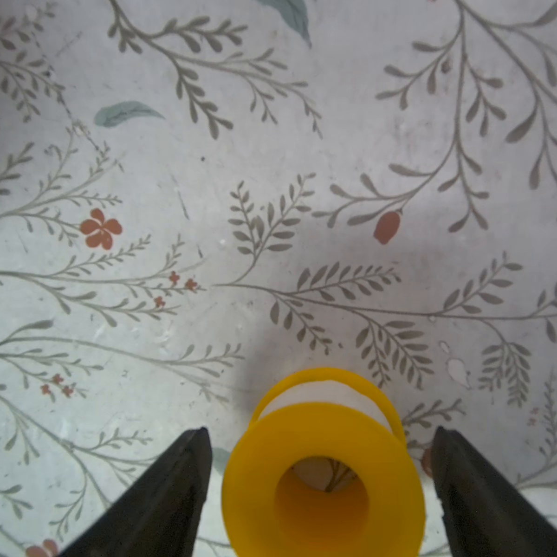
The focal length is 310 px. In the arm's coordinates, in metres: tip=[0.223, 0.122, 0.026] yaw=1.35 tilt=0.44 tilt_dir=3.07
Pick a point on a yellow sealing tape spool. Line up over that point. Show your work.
Yellow sealing tape spool: at (284, 519)
Spot straight below the gripper: (324, 421)
Offset right in the picture: about -0.010 m
Offset up in the picture: about -0.015 m
Picture right, in the arm's axes = (cos(yaw), sin(yaw)) = (cos(1.35), sin(1.35)) = (0.219, 0.976)
Picture up, in the arm's axes = (-sin(yaw), cos(yaw)) = (-0.976, 0.219)
Move = offset right * picture right + offset up * picture up = -0.010 * (0.219, 0.976) + (-0.015) * (-0.976, 0.219) = (0.012, -0.013) m
New position = tip + move = (0.223, 0.122) + (0.012, -0.013) = (0.235, 0.109) m
Length of the move = sqrt(0.012^2 + (-0.013)^2) = 0.018 m
Lined up before moving (within 0.02 m)? 0.018 < 0.02, so yes
